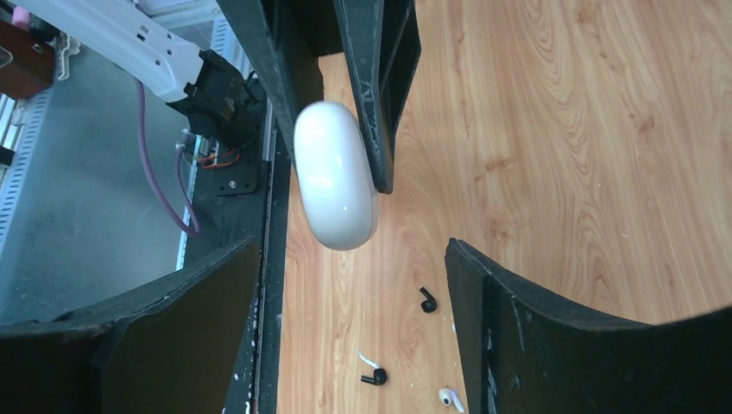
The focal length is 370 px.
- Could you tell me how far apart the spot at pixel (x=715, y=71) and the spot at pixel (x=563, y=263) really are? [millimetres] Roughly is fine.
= 312
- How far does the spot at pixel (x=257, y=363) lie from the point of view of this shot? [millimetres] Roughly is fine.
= 462
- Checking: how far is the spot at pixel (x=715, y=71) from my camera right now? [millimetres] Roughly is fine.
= 454
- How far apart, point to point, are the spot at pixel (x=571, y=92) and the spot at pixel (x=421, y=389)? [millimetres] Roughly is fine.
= 418
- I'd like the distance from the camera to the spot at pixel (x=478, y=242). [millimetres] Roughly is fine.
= 448
